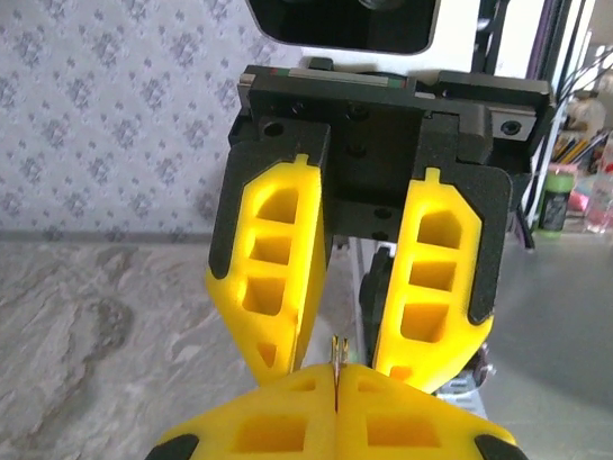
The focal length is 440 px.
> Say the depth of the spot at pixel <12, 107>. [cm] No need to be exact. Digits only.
71
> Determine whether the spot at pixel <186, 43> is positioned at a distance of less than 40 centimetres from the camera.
Nope
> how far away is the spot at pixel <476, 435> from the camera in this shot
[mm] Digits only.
62
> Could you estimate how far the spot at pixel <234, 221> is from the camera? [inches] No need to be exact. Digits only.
5
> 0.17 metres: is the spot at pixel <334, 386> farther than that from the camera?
Nope
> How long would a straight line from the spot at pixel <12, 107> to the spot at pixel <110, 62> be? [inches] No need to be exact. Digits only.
7
